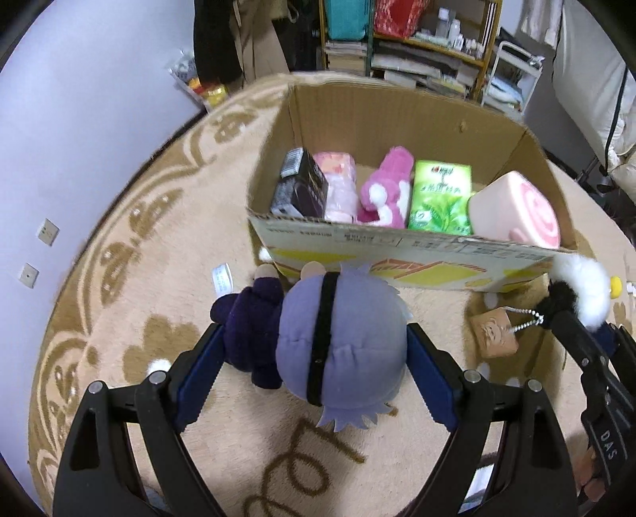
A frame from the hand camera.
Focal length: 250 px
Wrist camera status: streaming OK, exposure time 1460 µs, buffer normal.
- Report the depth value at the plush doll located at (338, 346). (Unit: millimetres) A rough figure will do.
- 90 millimeters.
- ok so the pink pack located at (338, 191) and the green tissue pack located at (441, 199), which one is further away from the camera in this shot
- The pink pack.
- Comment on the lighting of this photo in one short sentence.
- The scene is evenly lit and clear enough to make out the main objects.
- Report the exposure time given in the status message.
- 1460 µs
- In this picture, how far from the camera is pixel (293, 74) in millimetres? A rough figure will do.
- 448 millimeters.
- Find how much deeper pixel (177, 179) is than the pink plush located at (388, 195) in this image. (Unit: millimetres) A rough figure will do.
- 122 millimeters.
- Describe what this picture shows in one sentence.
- A black gripper reaches around a purple plush doll on a beige patterned cloth, in front of an open cardboard box holding a pink plush toy and several packs.
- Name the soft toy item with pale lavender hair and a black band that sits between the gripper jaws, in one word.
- Doll
